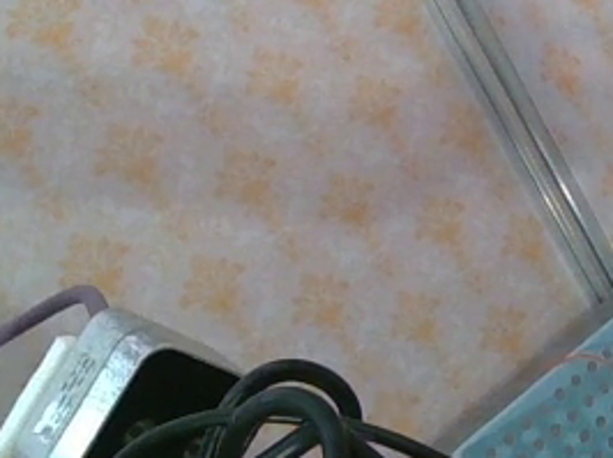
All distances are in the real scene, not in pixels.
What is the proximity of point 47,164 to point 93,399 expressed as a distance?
0.550 m

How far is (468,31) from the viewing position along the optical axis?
0.846m

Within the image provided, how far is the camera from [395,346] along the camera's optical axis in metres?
0.812

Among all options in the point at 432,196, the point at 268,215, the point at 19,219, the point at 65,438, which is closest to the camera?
the point at 65,438

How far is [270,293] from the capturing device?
781 millimetres

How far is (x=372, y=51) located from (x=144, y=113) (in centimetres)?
21.4

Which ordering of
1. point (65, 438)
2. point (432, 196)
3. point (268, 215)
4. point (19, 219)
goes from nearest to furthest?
point (65, 438) < point (19, 219) < point (268, 215) < point (432, 196)

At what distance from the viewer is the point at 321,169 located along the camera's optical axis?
2.653 ft

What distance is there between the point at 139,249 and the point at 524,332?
368 mm

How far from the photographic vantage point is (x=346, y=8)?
0.833 m

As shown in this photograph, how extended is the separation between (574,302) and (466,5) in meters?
0.310

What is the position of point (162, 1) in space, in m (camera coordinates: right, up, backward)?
(-0.114, 0.186, -0.780)

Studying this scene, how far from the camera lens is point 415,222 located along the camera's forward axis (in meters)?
0.833

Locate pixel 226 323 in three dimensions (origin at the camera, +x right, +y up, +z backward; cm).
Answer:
(-6.3, -7.9, -76.5)

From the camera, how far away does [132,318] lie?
22.4 centimetres

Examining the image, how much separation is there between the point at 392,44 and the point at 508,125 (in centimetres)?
13.3

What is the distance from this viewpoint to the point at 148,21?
774 millimetres

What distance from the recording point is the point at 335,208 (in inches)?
31.82

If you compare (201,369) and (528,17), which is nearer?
(201,369)

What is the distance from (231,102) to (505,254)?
0.294 meters

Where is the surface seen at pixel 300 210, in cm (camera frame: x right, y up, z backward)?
(-0.3, 1.5, -79.8)

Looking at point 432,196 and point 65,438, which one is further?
point 432,196

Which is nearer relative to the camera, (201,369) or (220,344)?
(201,369)
